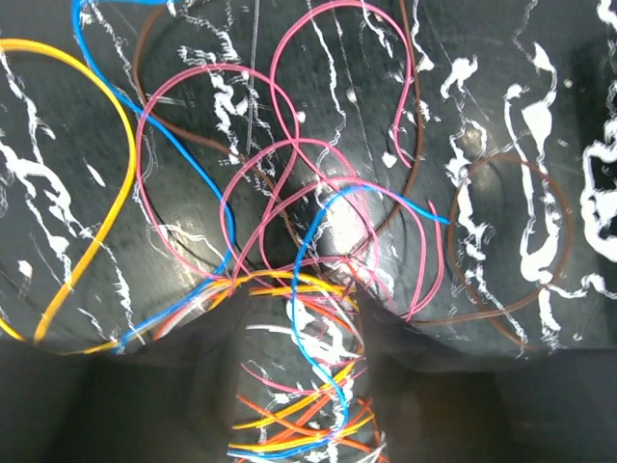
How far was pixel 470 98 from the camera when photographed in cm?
18.6

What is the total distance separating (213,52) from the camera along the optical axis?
0.174 m

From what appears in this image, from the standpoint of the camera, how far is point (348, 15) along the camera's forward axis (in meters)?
0.175

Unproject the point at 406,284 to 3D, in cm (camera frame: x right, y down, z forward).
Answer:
(5.1, 2.6, 20.1)

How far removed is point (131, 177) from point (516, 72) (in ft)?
0.644

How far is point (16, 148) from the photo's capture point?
17.5cm

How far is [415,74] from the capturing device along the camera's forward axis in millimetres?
182

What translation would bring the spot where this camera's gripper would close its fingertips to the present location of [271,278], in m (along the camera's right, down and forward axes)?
(-0.018, 0.003, 0.044)

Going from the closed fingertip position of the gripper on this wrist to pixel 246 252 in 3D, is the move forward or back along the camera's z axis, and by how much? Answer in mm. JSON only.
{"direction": "forward", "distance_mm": 42}

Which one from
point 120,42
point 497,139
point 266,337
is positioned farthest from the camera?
point 497,139

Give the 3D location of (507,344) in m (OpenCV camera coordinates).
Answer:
(0.112, 0.062, 0.212)

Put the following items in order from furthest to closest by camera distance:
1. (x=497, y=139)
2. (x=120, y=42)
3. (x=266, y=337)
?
(x=497, y=139)
(x=120, y=42)
(x=266, y=337)

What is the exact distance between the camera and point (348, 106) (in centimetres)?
18.2

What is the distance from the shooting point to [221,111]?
0.179 m

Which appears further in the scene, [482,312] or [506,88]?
[482,312]

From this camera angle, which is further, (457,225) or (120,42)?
(457,225)

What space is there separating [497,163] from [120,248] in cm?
19.6

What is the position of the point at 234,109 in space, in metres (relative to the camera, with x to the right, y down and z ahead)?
(-0.036, -0.060, 0.179)

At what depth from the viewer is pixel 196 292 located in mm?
192

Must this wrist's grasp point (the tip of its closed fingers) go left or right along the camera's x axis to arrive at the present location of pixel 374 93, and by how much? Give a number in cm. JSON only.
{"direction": "right", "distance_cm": 3.3}

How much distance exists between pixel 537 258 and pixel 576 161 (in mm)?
55

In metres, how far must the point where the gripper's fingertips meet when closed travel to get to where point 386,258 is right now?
0.064

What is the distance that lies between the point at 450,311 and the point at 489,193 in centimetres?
6.6

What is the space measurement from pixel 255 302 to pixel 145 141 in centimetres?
9.6

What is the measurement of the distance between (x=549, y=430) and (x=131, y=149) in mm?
189

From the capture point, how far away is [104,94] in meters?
0.173
